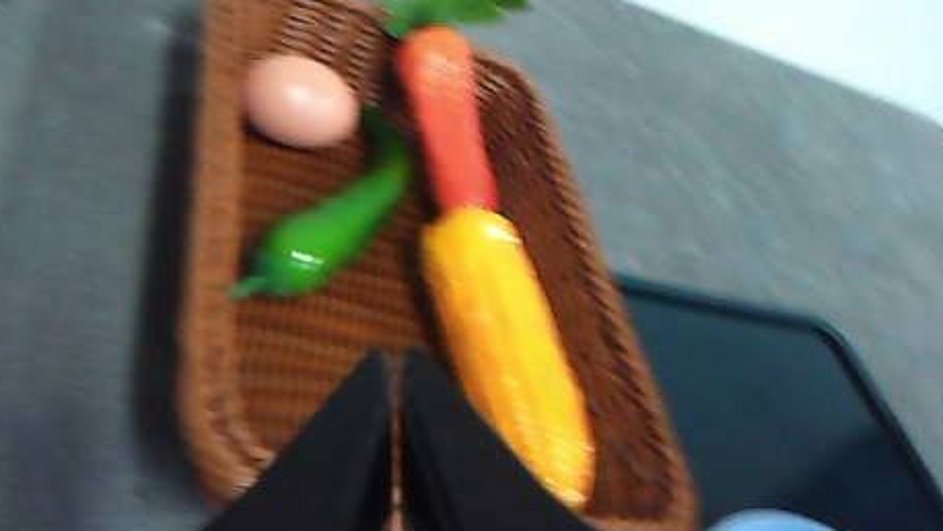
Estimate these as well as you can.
### Say whether the arm needs to shift left or right to align with the basket near x=256, y=375.
Left

### Using the camera on the wrist, should the hand be nudged up or down to point right at the basket near x=256, y=375?
Down

### fingertips to the basket near x=256, y=375, forward component along the tool axis only?
7.7 inches

